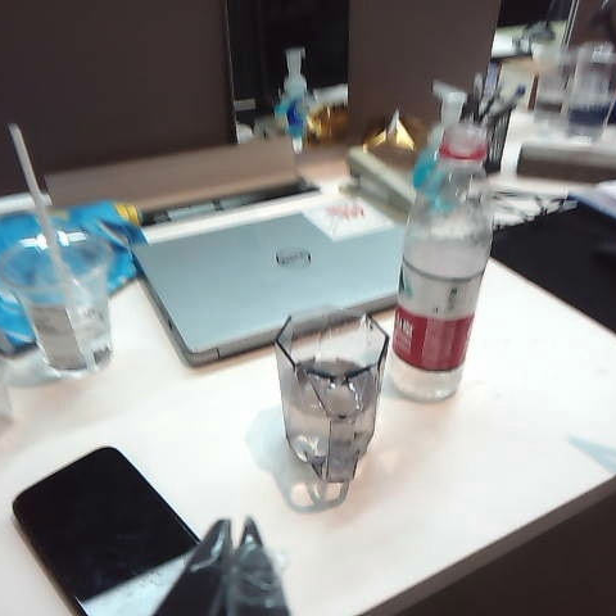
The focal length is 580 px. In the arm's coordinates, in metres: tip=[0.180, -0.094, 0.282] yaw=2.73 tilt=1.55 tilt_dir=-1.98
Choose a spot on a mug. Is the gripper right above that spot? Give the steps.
Mug: pixel (331, 399)
Where the gripper would land: below the image
Error right in the image ~ 0.028 m
Error up in the image ~ 0.231 m
Image right, in the arm's axes = (cos(yaw), sin(yaw)) = (cos(2.73), sin(2.73)) = (-0.916, 0.400)
Image up, in the arm's axes = (-sin(yaw), cos(yaw)) = (-0.400, -0.916)
Move = error right * image right + error up * image up = 0.028 * (-0.916, 0.400) + 0.231 * (-0.400, -0.916) = (-0.118, -0.200) m
New position = tip + move = (0.180, -0.094) + (-0.118, -0.200) = (0.062, -0.294) m
Length of the move = sqrt((-0.118)**2 + (-0.200)**2) = 0.232 m
Lined up (within 0.02 m)? 0.232 >= 0.02, so no
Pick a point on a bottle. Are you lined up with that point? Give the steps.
Bottle: pixel (438, 275)
Where the gripper would land: below the image
Error right in the image ~ 0.111 m
Error up in the image ~ 0.323 m
Image right, in the arm's axes = (cos(yaw), sin(yaw)) = (cos(2.73), sin(2.73)) = (-0.916, 0.400)
Image up, in the arm's axes = (-sin(yaw), cos(yaw)) = (-0.400, -0.916)
Move = error right * image right + error up * image up = 0.111 * (-0.916, 0.400) + 0.323 * (-0.400, -0.916) = (-0.231, -0.251) m
New position = tip + move = (0.180, -0.094) + (-0.231, -0.251) = (-0.051, -0.345) m
Length of the move = sqrt((-0.231)**2 + (-0.251)**2) = 0.341 m
Lined up (within 0.02 m)? 0.341 >= 0.02, so no
